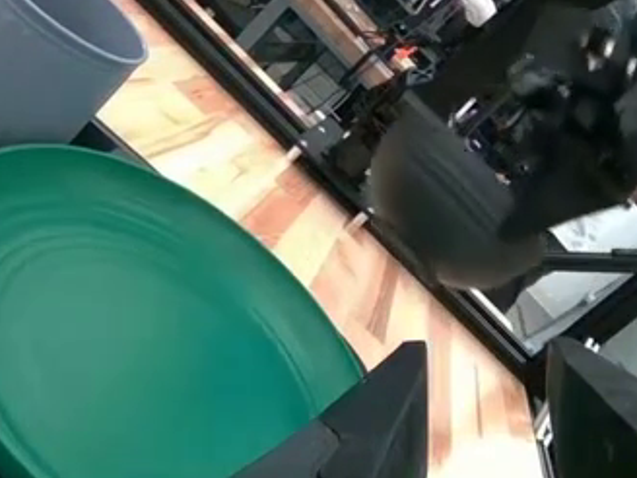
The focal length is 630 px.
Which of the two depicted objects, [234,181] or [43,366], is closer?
[43,366]

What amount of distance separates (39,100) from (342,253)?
39.3 centimetres

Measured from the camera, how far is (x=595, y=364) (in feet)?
0.282

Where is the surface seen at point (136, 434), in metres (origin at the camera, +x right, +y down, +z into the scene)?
(-0.085, 0.093, 0.317)

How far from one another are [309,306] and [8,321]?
18.7cm

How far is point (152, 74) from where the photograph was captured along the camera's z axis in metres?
0.668

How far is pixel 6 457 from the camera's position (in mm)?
226

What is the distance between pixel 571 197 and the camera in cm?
37.1

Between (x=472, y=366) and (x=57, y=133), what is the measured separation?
0.541 meters

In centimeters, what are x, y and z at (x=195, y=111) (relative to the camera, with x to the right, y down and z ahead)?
(-12.2, -13.0, 68.3)

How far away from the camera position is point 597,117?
1.144 ft

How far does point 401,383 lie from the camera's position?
8.4 centimetres

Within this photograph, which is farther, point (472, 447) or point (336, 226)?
point (336, 226)

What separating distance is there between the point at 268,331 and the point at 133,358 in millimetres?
103

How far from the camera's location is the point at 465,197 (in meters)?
0.409

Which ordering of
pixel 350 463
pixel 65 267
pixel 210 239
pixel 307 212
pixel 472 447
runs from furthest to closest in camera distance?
pixel 307 212 → pixel 472 447 → pixel 210 239 → pixel 65 267 → pixel 350 463

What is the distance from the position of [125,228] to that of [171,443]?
141mm

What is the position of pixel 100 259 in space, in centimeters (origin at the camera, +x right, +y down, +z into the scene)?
(-12.1, 1.2, 38.4)

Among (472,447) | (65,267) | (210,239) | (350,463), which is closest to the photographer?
(350,463)

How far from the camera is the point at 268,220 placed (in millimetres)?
624

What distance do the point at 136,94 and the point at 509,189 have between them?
0.367m

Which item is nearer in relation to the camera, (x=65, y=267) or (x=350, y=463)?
(x=350, y=463)

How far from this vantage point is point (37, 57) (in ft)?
1.150
